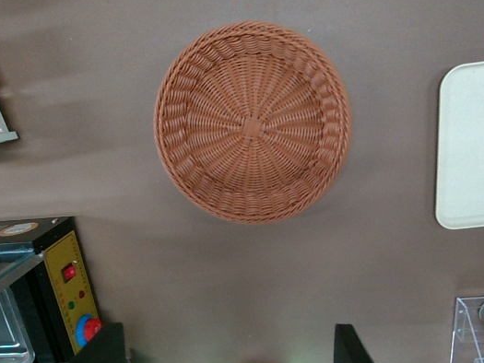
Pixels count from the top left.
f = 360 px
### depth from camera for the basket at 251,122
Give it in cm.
56.4 cm

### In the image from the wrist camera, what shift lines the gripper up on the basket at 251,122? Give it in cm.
0.3 cm right and 13.0 cm up

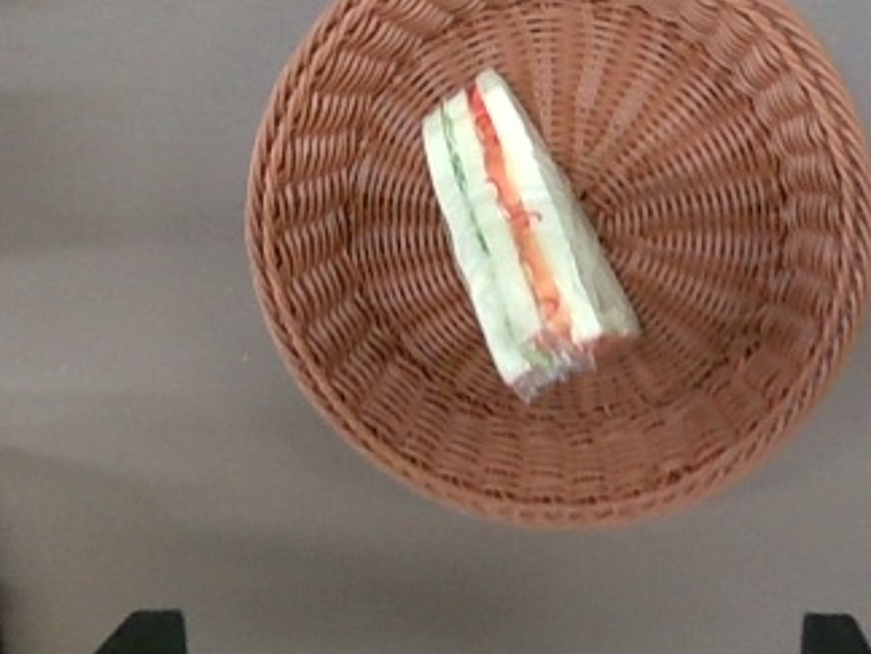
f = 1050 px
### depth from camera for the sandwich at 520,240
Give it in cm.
44.1 cm

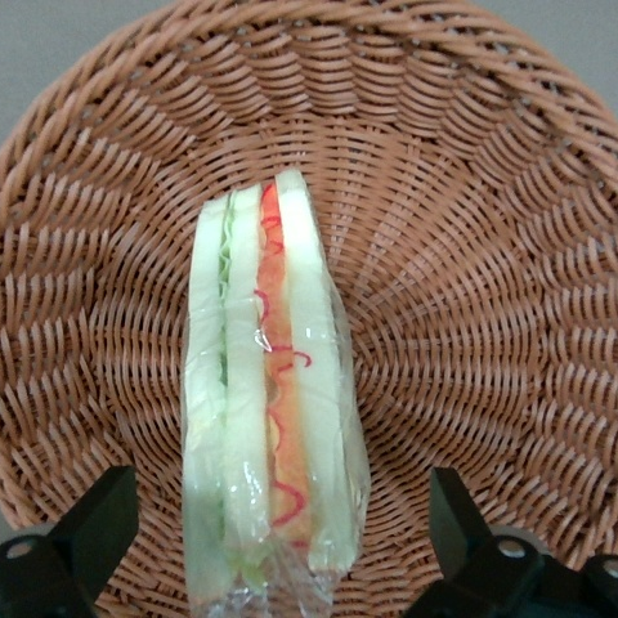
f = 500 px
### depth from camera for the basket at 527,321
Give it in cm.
23.3 cm

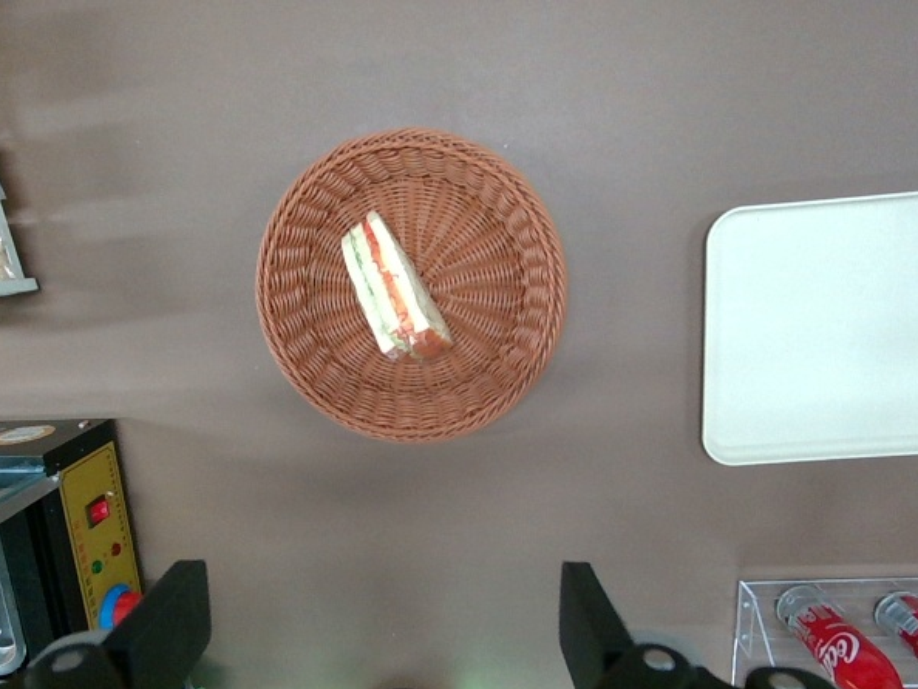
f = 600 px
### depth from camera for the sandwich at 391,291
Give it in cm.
51.6 cm

